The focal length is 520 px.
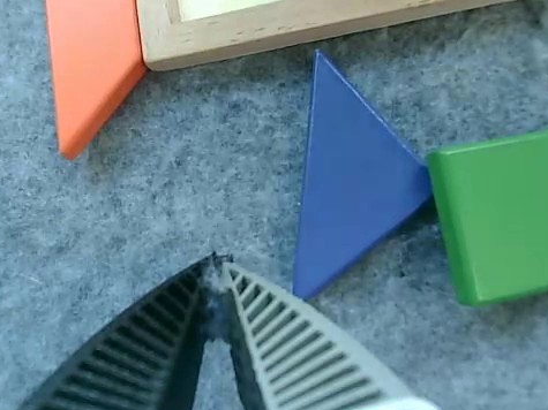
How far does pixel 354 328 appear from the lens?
0.133 meters

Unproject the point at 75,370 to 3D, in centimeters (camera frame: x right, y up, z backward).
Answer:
(-3.4, -2.8, -8.8)

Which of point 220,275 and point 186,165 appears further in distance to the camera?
point 186,165

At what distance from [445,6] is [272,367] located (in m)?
0.097

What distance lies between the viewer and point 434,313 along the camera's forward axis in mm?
130

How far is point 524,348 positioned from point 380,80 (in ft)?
0.244

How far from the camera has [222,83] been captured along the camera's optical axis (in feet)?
0.473

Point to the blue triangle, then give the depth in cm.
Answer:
(347, 188), 12.6 cm

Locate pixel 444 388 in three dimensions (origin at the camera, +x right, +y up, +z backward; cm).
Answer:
(4.1, -4.4, -12.8)

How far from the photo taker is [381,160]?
12.6 cm

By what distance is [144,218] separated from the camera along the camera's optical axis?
14.4 centimetres

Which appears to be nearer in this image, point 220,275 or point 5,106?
point 220,275

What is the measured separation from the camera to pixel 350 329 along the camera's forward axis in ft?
0.435

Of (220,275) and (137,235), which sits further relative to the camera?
(137,235)

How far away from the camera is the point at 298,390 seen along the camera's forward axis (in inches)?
3.32

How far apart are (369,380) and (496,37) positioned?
95mm

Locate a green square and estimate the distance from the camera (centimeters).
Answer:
(520,214), 11.5 centimeters

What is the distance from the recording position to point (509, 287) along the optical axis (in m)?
0.112

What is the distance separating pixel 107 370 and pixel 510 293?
82mm
